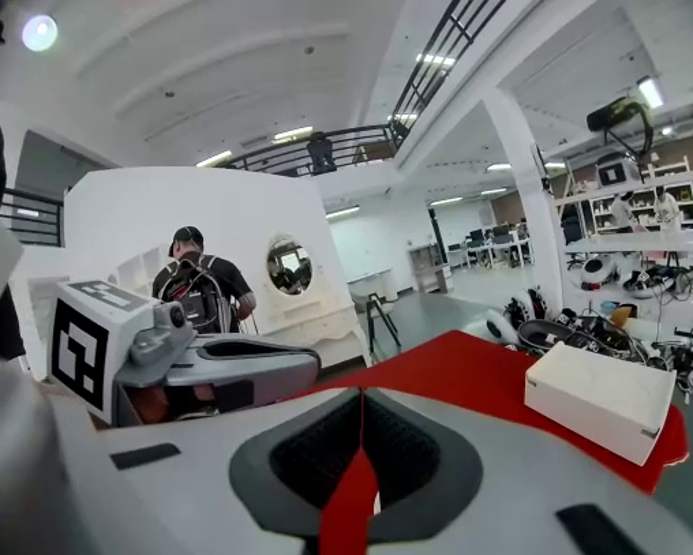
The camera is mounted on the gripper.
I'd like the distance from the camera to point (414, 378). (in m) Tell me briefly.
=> It's 0.51 meters away.
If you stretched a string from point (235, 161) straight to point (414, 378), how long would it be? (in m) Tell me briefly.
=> Approximately 4.61 meters.
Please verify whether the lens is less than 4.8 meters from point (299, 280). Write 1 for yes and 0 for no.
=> 1
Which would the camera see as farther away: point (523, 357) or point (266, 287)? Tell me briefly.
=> Point (266, 287) is further.
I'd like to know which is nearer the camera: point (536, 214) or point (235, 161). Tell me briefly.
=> That's point (536, 214).
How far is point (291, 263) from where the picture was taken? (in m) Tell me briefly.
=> About 2.00 meters from the camera.
